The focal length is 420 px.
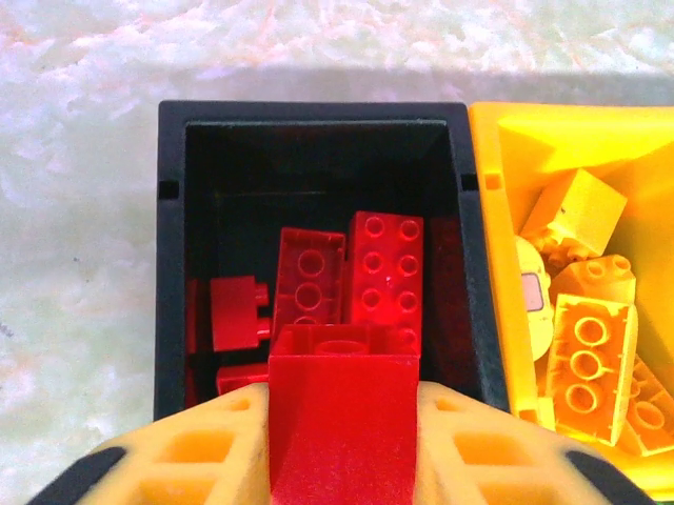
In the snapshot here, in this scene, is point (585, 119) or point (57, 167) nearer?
point (585, 119)

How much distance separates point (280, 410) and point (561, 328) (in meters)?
0.17

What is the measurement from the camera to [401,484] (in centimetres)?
8.1

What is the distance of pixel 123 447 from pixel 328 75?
232mm

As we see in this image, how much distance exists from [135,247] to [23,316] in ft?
0.20

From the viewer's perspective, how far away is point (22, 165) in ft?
0.70

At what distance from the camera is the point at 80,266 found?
0.21m

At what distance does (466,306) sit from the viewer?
0.508 ft

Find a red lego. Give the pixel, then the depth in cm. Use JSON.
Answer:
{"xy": [342, 442], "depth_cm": 8.3}

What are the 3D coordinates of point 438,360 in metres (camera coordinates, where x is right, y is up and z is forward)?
(0.045, -0.048, 0.182)

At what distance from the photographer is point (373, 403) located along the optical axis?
83mm

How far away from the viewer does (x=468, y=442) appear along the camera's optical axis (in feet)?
0.22

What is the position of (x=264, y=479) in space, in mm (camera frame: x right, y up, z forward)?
(-13, -42, 76)

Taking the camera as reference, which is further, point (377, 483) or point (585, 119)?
point (585, 119)

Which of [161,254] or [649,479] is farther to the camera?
[649,479]

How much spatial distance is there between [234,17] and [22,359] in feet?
0.72

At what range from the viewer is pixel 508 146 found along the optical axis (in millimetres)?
188

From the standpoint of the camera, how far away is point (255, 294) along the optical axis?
18.5 cm

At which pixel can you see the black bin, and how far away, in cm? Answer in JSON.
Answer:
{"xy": [316, 112], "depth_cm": 15.8}
